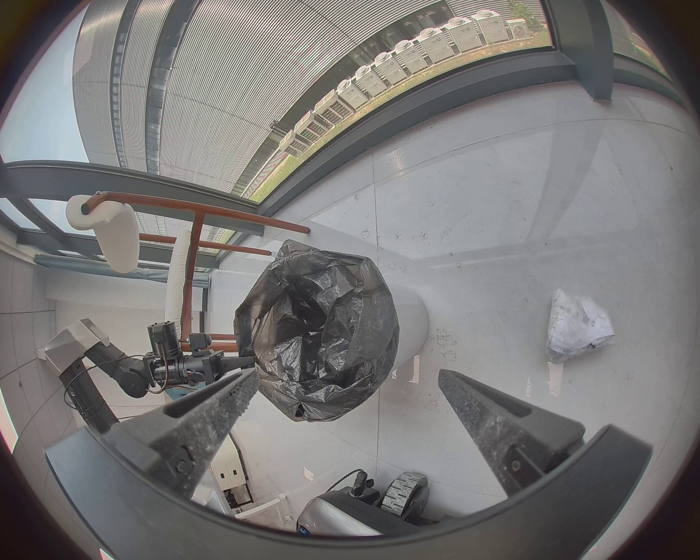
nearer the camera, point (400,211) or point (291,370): point (291,370)
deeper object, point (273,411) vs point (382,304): point (273,411)
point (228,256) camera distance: 64.5 inches
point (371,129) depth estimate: 17.8 inches
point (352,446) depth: 18.4 inches
